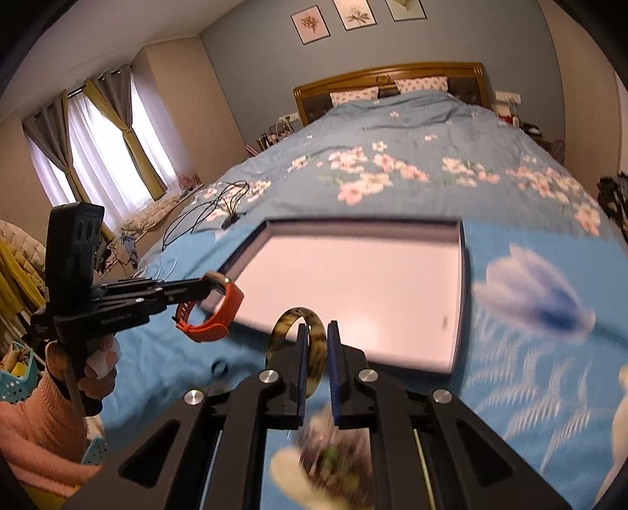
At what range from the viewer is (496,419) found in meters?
0.114

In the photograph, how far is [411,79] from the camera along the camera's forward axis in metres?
1.381

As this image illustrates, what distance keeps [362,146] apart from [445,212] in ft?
1.751

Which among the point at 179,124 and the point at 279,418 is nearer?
the point at 279,418

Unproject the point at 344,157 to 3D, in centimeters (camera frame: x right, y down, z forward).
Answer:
(9.5, -37.8, 73.4)

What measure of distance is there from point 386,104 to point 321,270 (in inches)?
70.38

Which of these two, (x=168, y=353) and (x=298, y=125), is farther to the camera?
(x=298, y=125)

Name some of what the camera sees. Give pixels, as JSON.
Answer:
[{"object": "small dark ring", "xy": [219, 368]}, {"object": "mottled bangle", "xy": [314, 341]}]

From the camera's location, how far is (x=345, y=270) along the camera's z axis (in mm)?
284

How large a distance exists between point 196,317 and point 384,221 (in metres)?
0.287

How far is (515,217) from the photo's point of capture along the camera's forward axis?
36.1cm

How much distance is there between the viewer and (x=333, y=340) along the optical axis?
0.335 ft

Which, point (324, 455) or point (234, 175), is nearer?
point (324, 455)

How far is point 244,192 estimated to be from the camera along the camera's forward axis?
100.2 cm

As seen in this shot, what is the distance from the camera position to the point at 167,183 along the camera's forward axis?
2.252 metres

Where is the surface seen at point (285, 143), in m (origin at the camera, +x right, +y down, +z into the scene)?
(-0.195, -0.827, 1.392)

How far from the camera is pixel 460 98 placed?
4.235 feet

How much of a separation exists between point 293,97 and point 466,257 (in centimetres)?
259.7
